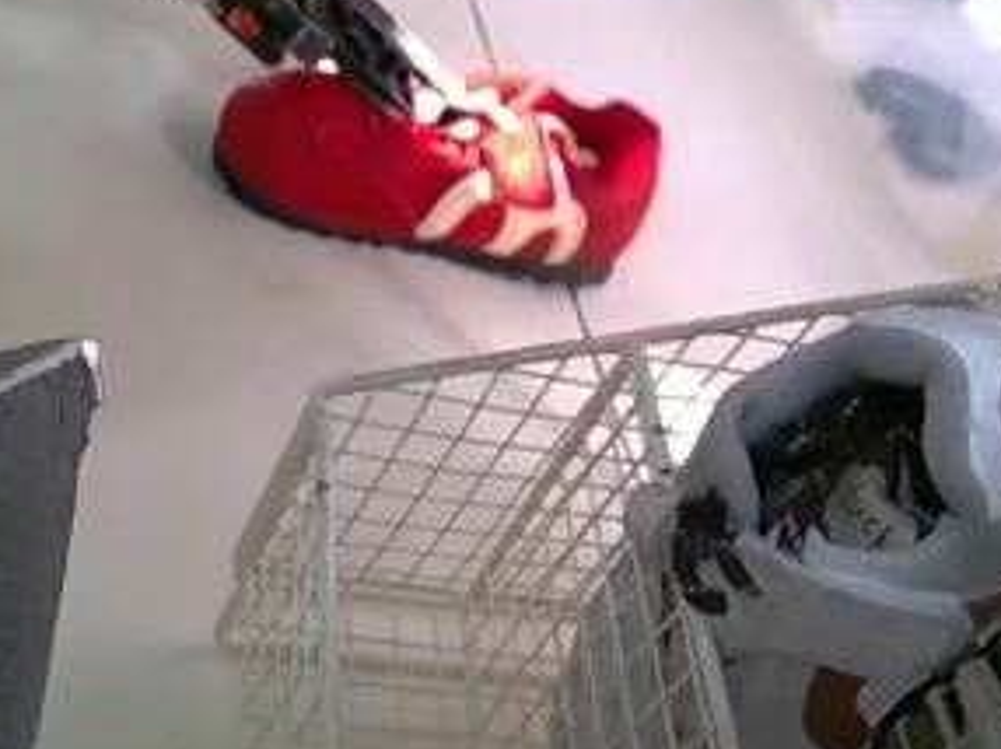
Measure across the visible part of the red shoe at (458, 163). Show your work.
Physical size: about 16.1 cm
Endpoints: (226, 113), (650, 205)
Size in the image = sqrt((650 - 226)^2 + (205 - 113)^2) = 434 px
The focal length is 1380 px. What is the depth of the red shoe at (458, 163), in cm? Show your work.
Depth = focal length * physical size / size in the image = 1380 * 16.1 / 434 = 51.2 cm
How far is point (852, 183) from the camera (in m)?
0.70
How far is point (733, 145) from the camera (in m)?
0.67
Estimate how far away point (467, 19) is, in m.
0.65
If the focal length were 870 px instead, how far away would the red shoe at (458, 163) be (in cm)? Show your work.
Depth = focal length * physical size / size in the image = 870 * 16.1 / 434 = 32.3 cm
